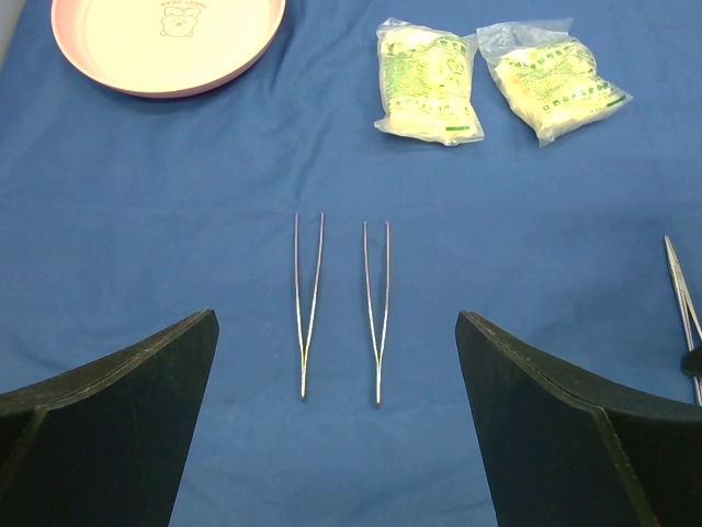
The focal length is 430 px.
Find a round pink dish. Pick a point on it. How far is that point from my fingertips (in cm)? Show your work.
Where the fingertips would meet: at (335, 323), depth ≈ 14.9 cm
Round pink dish: at (147, 48), depth ≈ 38.8 cm
Ahead = object depth - fingertip depth = 38.8 - 14.9 = 23.9 cm
Right of the fingertips ≈ -18.2 cm
Down from the fingertips ≈ -21.9 cm
Distance = √(ahead² + right² + down²) = √(23.9² + (-18.2)² + (-21.9)²) = 37.2 cm
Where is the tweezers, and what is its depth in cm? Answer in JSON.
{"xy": [298, 304], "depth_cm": 30.8}
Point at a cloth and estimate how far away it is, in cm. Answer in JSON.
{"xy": [147, 211], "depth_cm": 33.3}
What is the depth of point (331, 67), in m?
0.377
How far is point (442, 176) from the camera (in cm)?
34.3
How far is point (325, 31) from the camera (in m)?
0.391
